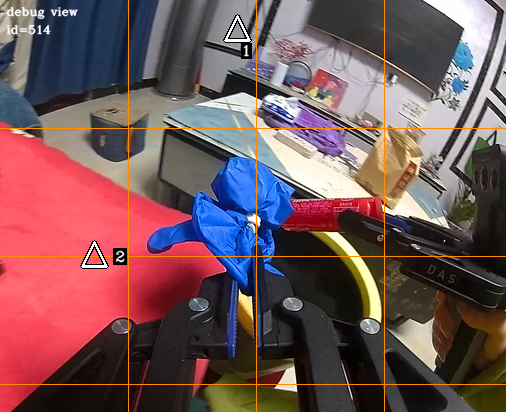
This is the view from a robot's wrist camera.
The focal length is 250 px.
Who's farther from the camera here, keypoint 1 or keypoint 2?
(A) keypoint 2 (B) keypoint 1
B
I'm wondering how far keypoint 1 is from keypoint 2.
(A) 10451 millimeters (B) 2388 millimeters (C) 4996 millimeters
B
